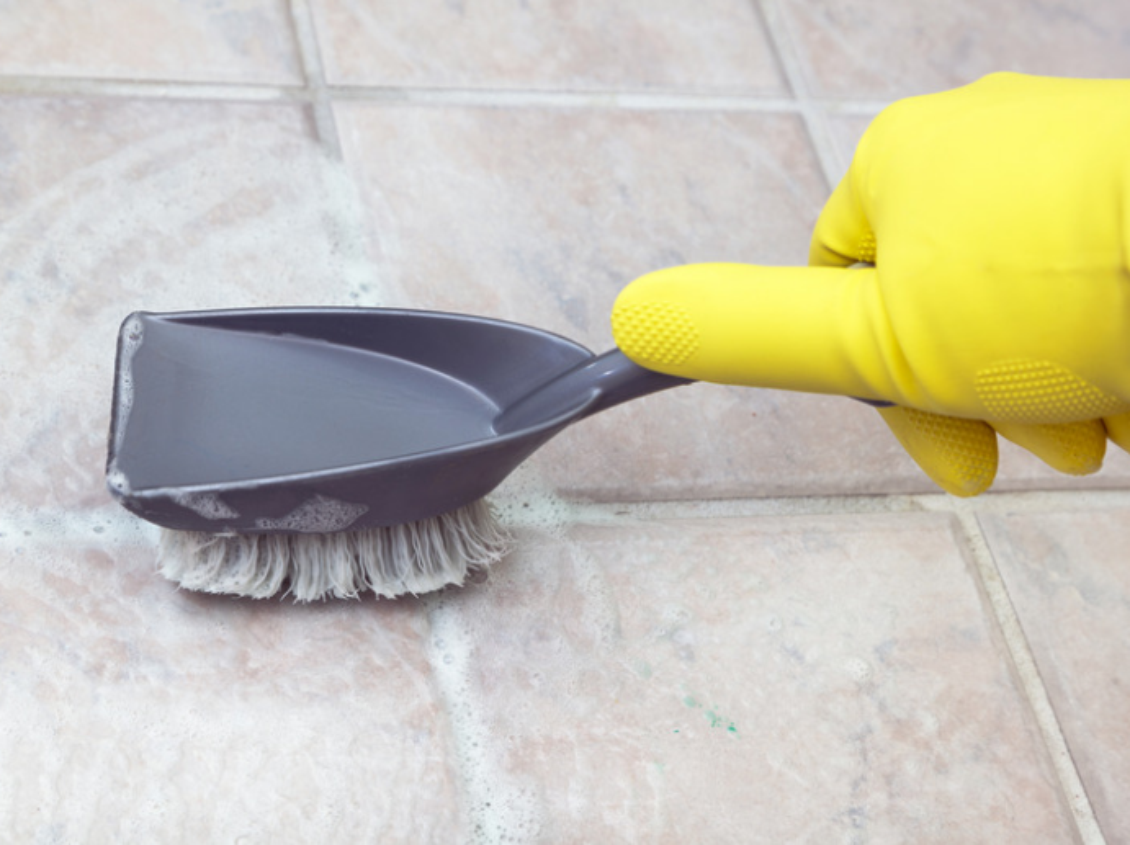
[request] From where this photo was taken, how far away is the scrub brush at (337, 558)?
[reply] Approximately 47.9 cm.
